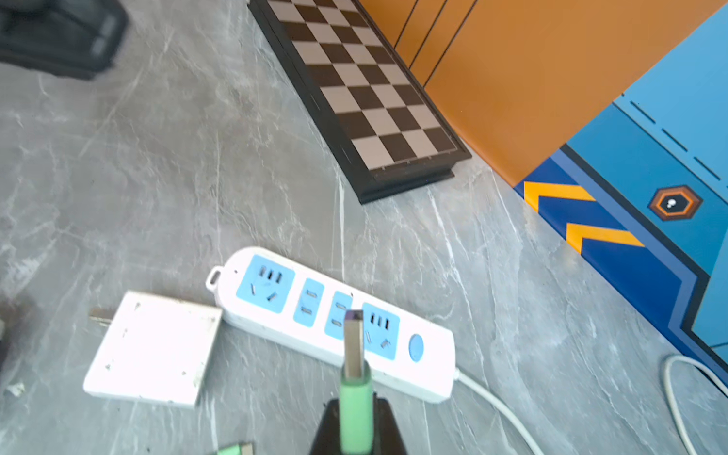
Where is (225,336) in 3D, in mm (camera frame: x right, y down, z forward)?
(-100, 73, 232)

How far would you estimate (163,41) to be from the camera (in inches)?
13.62

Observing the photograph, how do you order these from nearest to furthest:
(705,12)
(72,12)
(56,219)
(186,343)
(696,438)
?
(72,12) → (186,343) → (56,219) → (705,12) → (696,438)

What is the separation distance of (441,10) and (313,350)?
447 millimetres

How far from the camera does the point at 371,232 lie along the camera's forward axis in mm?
332

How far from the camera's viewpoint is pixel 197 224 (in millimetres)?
263

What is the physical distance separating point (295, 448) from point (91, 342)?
0.144 metres

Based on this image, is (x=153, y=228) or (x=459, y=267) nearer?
(x=153, y=228)

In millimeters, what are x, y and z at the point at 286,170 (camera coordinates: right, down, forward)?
(-78, -54, 327)

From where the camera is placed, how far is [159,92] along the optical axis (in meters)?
0.312

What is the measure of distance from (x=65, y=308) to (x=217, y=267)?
0.091 m

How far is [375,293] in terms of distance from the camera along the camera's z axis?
0.299 m

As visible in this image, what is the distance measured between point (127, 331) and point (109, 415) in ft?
0.161

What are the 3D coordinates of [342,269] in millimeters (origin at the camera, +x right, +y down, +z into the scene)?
(-20, 36, 297)

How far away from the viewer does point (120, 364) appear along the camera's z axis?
175 mm

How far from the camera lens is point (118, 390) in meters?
0.171

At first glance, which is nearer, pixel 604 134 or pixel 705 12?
pixel 705 12

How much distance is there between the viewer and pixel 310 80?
361 millimetres

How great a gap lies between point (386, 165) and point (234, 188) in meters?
0.148

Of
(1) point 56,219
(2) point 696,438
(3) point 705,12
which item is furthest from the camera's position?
(2) point 696,438

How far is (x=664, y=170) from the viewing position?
1.294 feet

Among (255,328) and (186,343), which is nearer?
(186,343)

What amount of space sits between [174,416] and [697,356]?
0.649 m
